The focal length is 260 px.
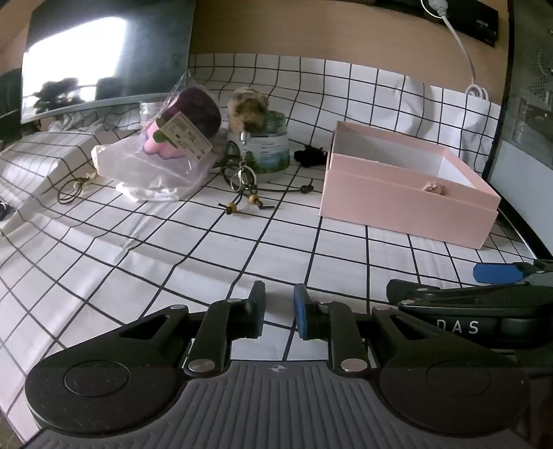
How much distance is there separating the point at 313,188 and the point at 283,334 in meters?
0.204

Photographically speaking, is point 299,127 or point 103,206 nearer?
point 103,206

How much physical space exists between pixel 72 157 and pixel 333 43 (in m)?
0.499

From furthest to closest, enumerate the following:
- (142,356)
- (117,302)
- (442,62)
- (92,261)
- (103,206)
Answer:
1. (442,62)
2. (103,206)
3. (92,261)
4. (117,302)
5. (142,356)

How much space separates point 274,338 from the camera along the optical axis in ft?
0.479

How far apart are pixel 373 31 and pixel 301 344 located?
0.502m

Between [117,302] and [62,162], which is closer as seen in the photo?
[117,302]

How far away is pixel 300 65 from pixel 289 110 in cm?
9.9

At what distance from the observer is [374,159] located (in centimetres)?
39.8

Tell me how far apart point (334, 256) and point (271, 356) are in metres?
0.107

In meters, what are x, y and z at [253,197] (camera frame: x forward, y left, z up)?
(0.272, 0.026, 0.032)

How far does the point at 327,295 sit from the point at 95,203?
282mm

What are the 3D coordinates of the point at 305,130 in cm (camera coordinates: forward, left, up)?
(43.0, -4.8, 17.2)

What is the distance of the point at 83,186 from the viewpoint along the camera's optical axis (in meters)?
0.289

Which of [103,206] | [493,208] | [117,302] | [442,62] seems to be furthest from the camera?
[442,62]

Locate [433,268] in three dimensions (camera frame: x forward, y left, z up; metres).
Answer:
(0.210, -0.146, -0.038)

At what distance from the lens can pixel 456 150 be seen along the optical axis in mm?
382

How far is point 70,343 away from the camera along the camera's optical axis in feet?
0.378

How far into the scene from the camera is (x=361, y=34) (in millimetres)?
357

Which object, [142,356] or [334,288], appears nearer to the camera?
[142,356]

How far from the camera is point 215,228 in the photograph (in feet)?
0.768

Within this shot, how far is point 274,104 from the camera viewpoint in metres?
0.429

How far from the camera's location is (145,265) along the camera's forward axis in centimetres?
18.0
